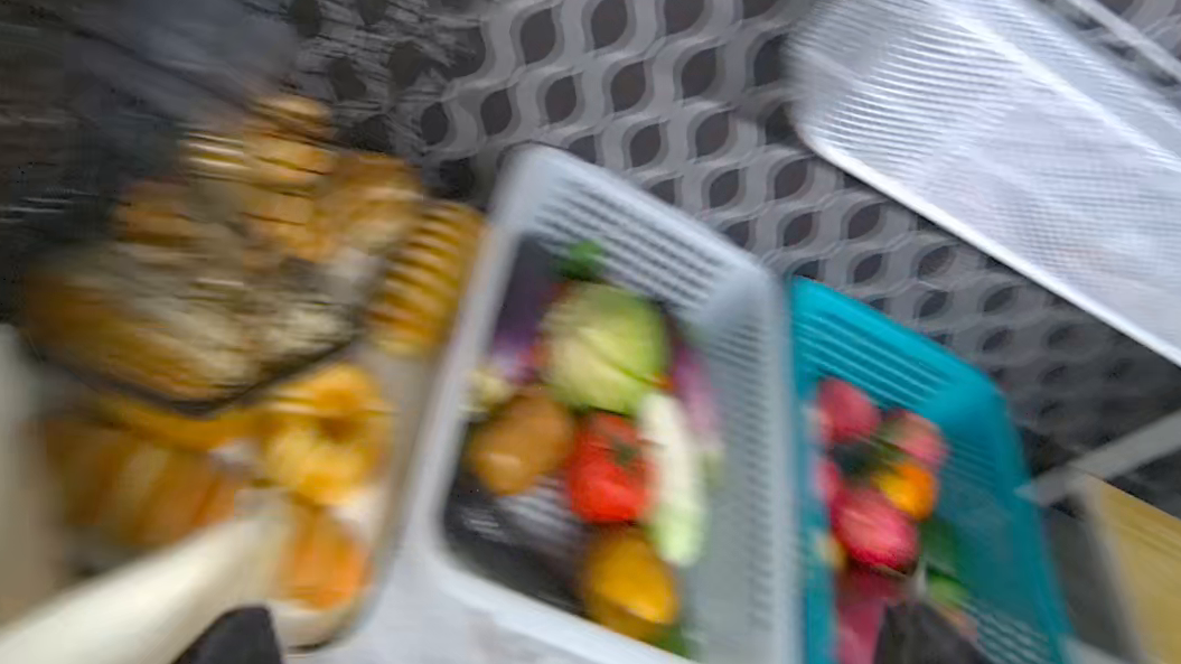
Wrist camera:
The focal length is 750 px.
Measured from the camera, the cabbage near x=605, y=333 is 22 inches away.
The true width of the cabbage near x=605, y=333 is 4 inches.
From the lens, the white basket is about 24 inches away.
